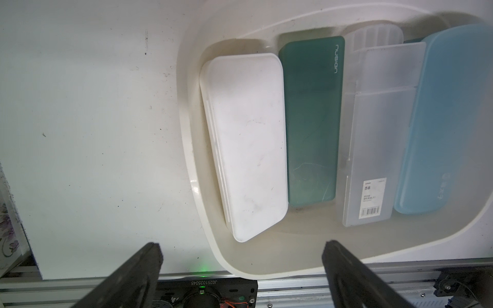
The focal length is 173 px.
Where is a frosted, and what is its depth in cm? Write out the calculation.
Pixel: (379, 150)
Edges: (363, 223), (386, 46)
Apparent span = √((386 − 363)² + (223 − 46)²) = 178 px
Actual span ≈ 21.1 cm
Depth = focal length × actual span / apparent span = 173 × 21.1 / 178 = 20.5 cm
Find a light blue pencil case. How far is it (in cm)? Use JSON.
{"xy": [449, 119], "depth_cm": 20.9}
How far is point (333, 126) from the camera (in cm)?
21.9
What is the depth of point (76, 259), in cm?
26.7
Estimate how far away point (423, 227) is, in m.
0.237
